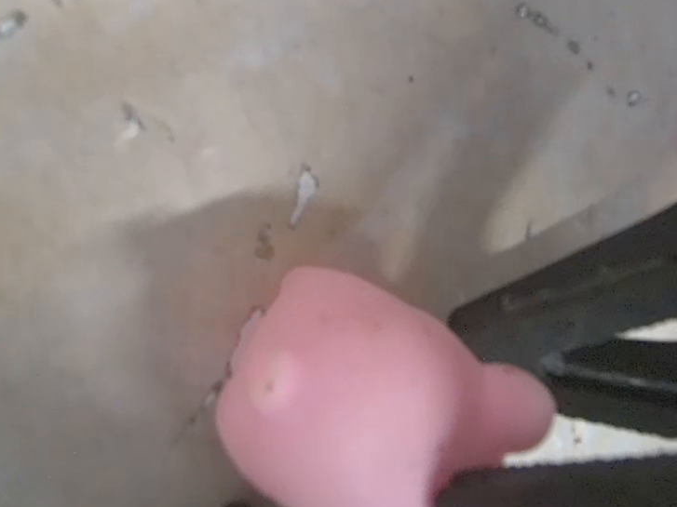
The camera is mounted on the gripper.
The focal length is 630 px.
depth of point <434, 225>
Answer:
about 4.0 in
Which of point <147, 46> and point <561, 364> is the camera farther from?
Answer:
point <561, 364>
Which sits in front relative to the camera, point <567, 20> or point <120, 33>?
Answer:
point <120, 33>
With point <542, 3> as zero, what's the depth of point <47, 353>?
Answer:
about -1.0 in
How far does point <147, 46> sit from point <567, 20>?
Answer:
about 2.8 in
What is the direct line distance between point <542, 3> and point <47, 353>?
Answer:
about 3.5 in
